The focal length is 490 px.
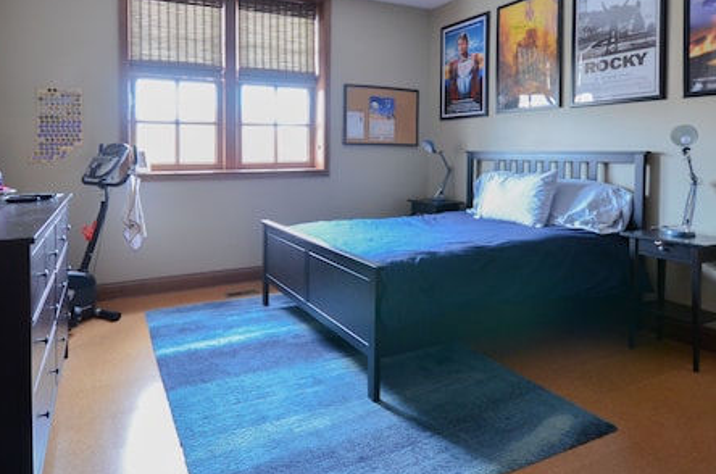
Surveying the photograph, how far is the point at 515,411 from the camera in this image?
7.58ft

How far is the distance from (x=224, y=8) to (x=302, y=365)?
315cm

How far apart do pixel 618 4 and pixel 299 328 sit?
3113 millimetres

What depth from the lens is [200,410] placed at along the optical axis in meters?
2.29

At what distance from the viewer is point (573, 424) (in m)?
2.21

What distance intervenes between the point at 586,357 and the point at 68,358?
299cm

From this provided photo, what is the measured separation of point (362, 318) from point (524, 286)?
99 centimetres

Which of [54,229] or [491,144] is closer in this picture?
[54,229]

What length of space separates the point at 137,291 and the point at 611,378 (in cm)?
345

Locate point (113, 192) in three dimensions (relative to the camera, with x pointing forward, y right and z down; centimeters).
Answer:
(391, -200, -37)

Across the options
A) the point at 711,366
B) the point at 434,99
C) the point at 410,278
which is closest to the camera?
the point at 410,278

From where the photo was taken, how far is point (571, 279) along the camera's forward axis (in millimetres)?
2977

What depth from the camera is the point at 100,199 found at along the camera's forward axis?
387 cm

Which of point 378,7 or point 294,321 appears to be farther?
point 378,7

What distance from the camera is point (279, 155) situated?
15.3 ft

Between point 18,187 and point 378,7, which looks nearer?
point 18,187

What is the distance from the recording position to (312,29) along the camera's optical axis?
4.57 metres

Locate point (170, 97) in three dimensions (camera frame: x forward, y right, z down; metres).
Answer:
(4.09, -1.62, -1.21)

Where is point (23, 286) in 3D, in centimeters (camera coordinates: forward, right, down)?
(136, -94, 14)

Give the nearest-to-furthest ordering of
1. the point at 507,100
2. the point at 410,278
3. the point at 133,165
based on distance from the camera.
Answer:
the point at 410,278 < the point at 133,165 < the point at 507,100

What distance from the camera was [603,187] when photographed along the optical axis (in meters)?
3.41

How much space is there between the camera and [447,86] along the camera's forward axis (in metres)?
4.90

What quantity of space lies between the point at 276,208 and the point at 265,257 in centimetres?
97
